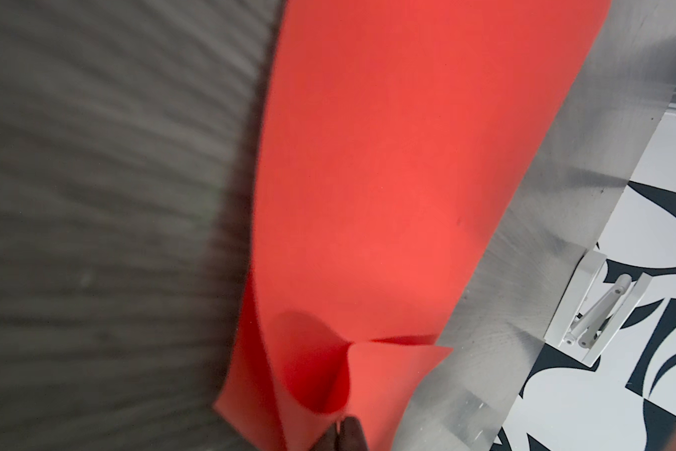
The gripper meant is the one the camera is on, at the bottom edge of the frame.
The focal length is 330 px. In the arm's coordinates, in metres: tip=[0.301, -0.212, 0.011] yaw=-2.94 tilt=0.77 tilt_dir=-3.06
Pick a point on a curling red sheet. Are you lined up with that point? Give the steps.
Curling red sheet: pixel (429, 57)
Where the gripper would land, going straight down: (322, 433)
Error right in the image: about 0.026 m
Error up in the image: about 0.089 m
Image right, in the arm's axes = (cos(yaw), sin(yaw)) = (cos(-2.94), sin(-2.94)) = (-0.980, -0.200)
Image up, in the arm's axes = (-sin(yaw), cos(yaw)) = (0.200, -0.980)
Move = error right * image right + error up * image up = 0.026 * (-0.980, -0.200) + 0.089 * (0.200, -0.980) = (-0.008, -0.092) m
New position = tip + move = (0.301, -0.212) + (-0.008, -0.092) = (0.293, -0.304) m
Distance to move = sqrt((-0.008)^2 + (-0.092)^2) = 0.092 m
Lined up (within 0.02 m)? 0.092 >= 0.02, so no
